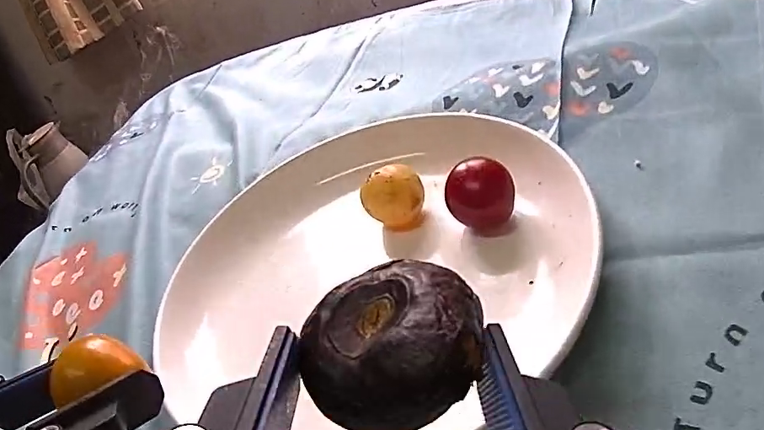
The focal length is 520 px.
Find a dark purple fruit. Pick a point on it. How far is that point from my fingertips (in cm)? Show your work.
Where the fingertips would meet: pixel (397, 352), depth ≈ 12.9 cm
Dark purple fruit: pixel (392, 359), depth ≈ 10.6 cm
Ahead = object depth - fingertip depth = 10.6 - 12.9 = -2.3 cm
Right of the fingertips ≈ -0.1 cm
Down from the fingertips ≈ -0.5 cm
Total distance = sqrt(ahead^2 + right^2 + down^2) = sqrt((-2.3)^2 + (-0.1)^2 + (-0.5)^2) = 2.4 cm
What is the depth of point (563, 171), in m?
0.269
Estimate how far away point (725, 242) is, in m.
0.214
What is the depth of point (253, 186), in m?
0.366
